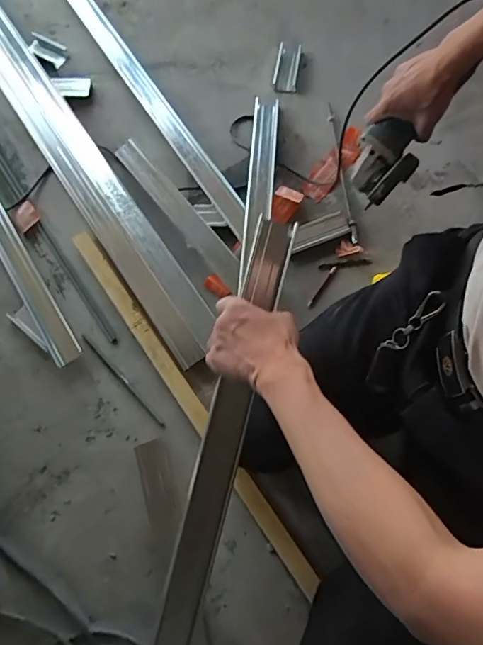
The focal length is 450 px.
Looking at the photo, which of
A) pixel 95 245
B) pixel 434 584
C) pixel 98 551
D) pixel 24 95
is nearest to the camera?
pixel 434 584

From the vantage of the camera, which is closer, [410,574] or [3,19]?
[410,574]

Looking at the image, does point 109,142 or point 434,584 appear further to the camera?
point 109,142

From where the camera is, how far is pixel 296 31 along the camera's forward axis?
103.0 centimetres

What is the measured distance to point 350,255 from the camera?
0.850 meters

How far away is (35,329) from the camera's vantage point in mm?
845

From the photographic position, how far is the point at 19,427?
2.575 feet

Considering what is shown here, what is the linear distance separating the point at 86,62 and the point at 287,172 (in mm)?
532

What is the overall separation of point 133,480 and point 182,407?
0.465 ft

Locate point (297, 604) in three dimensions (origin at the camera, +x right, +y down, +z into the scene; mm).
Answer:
(86, 431, 694)

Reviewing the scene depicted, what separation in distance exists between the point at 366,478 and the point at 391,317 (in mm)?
232

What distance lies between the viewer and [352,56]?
99.0 centimetres

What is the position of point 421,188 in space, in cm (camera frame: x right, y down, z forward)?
(35.3, -26.2, 88.8)

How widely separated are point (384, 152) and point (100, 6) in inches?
31.75

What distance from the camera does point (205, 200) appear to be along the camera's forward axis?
892 millimetres

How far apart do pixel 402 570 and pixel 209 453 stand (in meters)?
0.281

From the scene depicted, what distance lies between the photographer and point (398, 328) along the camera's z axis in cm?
53.1

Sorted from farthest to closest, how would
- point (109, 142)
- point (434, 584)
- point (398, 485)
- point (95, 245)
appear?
point (109, 142)
point (95, 245)
point (398, 485)
point (434, 584)

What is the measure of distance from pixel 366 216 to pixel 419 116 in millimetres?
250

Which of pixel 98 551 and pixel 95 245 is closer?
pixel 98 551

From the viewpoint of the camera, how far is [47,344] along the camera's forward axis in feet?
2.694

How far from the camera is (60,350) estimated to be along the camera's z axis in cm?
81.1

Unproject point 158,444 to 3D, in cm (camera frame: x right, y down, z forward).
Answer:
(-13.6, 19.8, 74.1)
